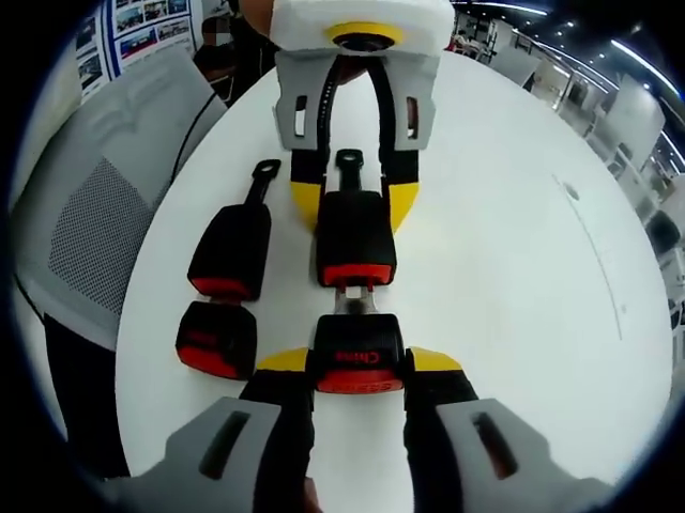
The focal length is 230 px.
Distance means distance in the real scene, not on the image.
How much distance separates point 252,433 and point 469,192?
0.866 feet

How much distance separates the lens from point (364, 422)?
0.364 feet

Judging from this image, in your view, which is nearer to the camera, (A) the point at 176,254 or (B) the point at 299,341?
(B) the point at 299,341

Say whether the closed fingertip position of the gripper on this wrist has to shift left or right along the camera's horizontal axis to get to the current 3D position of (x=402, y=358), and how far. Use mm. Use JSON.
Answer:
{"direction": "right", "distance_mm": 26}

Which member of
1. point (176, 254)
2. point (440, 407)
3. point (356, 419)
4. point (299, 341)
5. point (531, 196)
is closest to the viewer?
point (440, 407)

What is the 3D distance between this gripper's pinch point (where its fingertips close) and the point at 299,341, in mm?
38

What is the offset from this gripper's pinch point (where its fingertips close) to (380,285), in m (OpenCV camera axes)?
(0.019, -0.041, 0.034)

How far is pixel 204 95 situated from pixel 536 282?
0.544 m

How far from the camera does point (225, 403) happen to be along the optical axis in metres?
0.055

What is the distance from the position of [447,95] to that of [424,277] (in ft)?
1.431

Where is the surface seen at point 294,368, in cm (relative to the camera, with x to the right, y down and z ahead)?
(-2.3, 4.8, 8.8)

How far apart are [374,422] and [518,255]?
0.195 meters

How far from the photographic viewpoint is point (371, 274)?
0.453 feet

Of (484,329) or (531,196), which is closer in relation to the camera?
(484,329)

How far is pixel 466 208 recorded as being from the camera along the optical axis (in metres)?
0.204

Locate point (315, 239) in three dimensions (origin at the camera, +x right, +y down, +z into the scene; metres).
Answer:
(-0.026, -0.013, 0.179)

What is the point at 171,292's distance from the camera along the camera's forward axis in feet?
0.490

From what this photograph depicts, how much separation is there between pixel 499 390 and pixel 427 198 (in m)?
0.183

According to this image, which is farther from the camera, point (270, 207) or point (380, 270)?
point (270, 207)

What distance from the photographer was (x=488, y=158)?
0.256m

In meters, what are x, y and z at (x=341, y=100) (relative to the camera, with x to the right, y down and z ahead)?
(-0.011, -0.265, 0.322)

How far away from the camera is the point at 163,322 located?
13.5 cm

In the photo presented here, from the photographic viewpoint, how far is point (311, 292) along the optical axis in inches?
6.15

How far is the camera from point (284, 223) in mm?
187

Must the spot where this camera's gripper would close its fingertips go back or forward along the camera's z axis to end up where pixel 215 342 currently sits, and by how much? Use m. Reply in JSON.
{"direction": "back", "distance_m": 0.020}

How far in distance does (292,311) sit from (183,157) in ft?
1.021

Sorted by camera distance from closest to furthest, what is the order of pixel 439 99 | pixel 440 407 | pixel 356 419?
pixel 440 407 < pixel 356 419 < pixel 439 99
